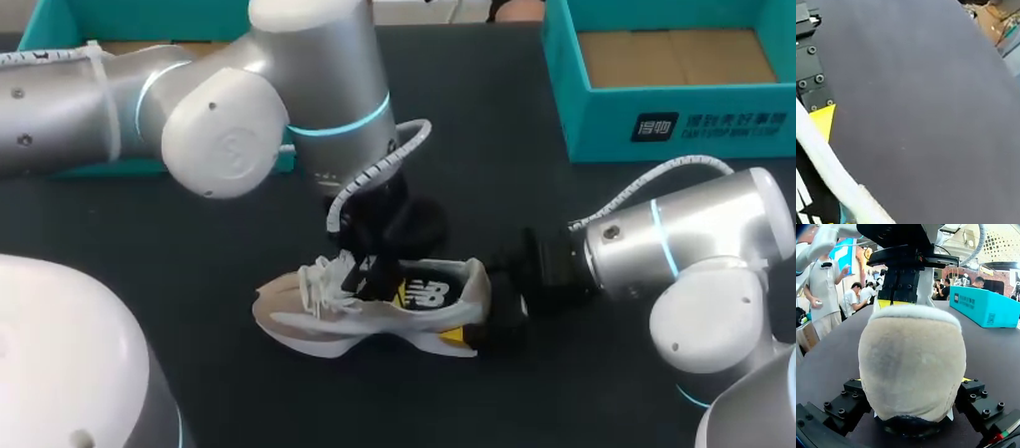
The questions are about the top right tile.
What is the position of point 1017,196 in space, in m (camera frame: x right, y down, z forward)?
(0.162, 0.106, 0.262)

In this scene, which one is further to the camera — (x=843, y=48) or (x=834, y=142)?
(x=843, y=48)

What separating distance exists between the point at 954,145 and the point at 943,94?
0.06m

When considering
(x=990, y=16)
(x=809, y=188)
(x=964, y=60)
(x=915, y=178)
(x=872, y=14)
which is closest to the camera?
(x=809, y=188)

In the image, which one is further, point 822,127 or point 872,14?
point 872,14

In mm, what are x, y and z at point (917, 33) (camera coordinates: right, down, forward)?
(19, -108, 289)

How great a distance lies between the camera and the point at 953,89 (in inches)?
10.73

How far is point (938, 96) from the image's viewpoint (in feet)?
0.84

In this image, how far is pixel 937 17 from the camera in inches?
12.76

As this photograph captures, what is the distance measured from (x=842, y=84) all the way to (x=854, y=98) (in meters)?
0.02

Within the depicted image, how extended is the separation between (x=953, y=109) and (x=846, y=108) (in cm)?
12.7

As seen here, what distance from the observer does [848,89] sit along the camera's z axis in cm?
21.3

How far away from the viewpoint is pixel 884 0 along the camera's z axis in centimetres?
29.5

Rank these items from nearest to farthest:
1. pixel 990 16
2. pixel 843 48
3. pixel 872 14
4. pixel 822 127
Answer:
pixel 822 127 → pixel 843 48 → pixel 872 14 → pixel 990 16

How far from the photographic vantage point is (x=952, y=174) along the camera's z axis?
0.23 m

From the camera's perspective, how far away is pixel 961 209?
0.712ft

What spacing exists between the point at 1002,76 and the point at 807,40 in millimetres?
305

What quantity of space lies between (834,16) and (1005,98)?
0.27 metres

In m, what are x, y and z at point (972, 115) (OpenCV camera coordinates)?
(0.083, 0.003, 0.270)

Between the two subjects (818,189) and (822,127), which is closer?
(818,189)

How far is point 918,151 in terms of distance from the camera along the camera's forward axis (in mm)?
219

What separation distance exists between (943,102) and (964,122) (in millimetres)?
36

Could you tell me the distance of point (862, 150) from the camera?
0.639 ft
